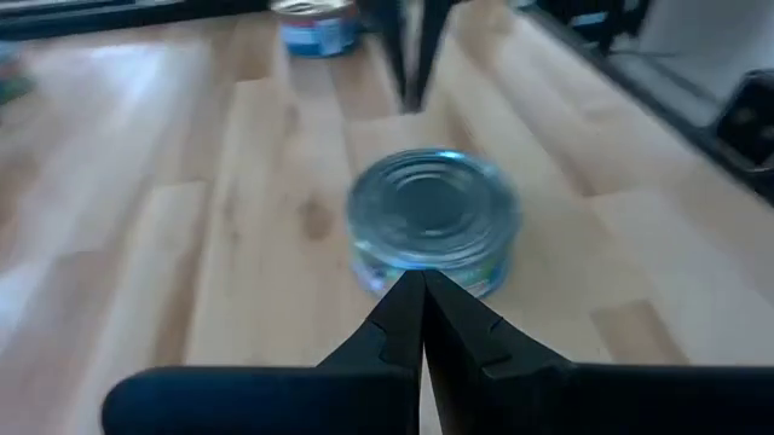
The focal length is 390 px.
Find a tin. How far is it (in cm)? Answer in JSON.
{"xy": [318, 22], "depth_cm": 36.7}
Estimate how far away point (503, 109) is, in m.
0.31
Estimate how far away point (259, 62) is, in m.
0.40
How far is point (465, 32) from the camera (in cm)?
41.9
